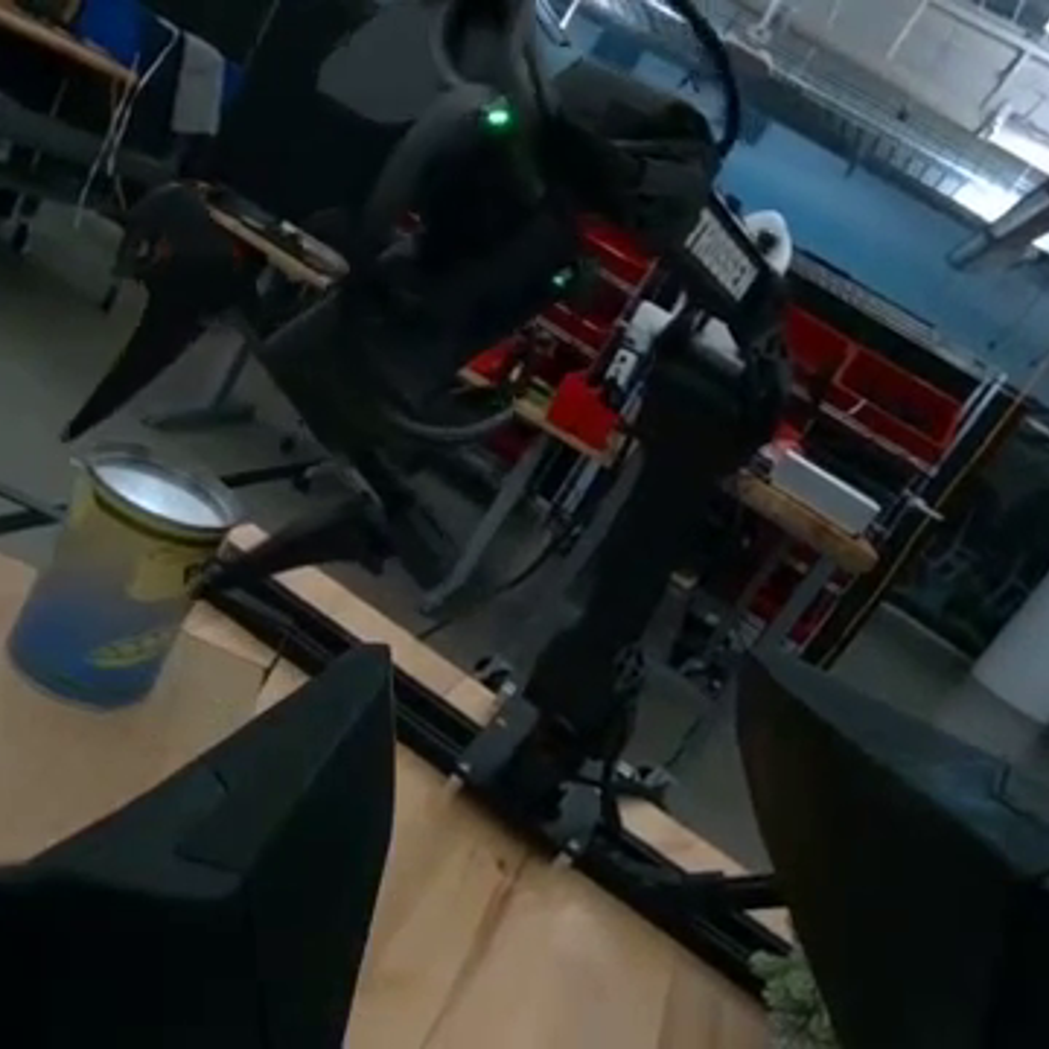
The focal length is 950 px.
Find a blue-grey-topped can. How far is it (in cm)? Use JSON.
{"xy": [150, 523], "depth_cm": 38.6}
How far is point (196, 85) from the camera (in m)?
3.928
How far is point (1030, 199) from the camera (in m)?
4.569
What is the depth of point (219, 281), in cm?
34.9
